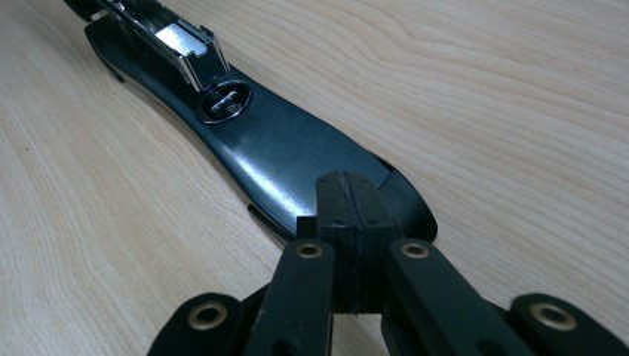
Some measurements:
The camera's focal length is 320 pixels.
Operator: I'd like the distance from the camera to the surface at (193, 165). Give it in metres.
Robot: 0.155 m
Operator: the camera and the surface at (490, 269) more than 0.062 m apart? Answer yes or no.
Robot: Yes
Operator: How far does the surface at (177, 28) sit from the surface at (490, 269)? Give it in metres.
Robot: 0.159 m
Operator: the camera and the surface at (177, 28) more than 0.083 m apart? Answer yes or no.
Robot: Yes
Operator: Which sits in front relative to the camera, the surface at (591, 95) or the surface at (37, 327)?
Robot: The surface at (37, 327)
